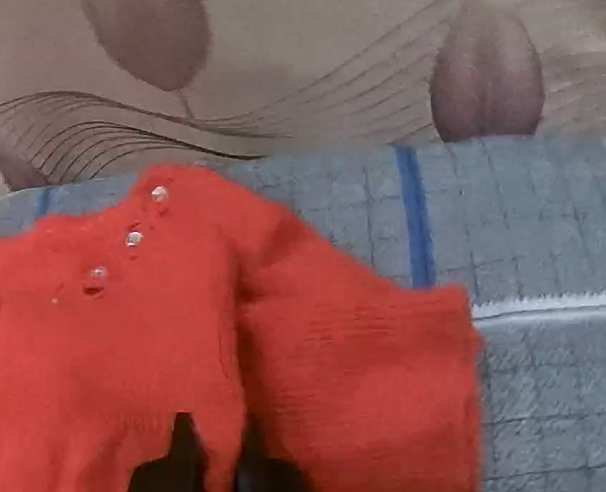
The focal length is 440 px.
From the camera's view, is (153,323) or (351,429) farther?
(153,323)

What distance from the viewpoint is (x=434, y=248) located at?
167 mm

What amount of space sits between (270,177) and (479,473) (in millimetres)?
153

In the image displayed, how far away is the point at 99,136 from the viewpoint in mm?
229

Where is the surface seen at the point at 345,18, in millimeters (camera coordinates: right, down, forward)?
(22, -96, 169)

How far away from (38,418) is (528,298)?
17.8 cm

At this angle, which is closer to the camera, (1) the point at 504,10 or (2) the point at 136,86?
(1) the point at 504,10

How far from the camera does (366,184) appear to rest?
0.626ft

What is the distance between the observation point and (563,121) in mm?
186

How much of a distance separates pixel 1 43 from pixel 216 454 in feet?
0.722

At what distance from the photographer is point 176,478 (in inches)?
3.26

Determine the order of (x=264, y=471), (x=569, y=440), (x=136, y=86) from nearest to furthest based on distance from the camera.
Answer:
(x=264, y=471), (x=569, y=440), (x=136, y=86)

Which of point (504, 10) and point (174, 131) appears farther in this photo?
point (174, 131)

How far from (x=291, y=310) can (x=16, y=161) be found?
0.769 ft

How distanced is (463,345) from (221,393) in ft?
0.235

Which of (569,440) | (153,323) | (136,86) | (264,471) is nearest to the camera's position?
(264,471)

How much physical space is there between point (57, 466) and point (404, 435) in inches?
4.19

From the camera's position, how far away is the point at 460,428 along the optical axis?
0.108 metres

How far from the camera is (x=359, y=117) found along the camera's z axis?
0.210 m

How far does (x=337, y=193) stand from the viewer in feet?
0.630

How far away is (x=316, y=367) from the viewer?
126mm

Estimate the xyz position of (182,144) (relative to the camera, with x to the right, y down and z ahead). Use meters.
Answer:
(-0.063, -0.056, 0.228)

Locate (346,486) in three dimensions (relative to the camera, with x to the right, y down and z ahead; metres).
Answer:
(0.014, 0.063, 0.105)
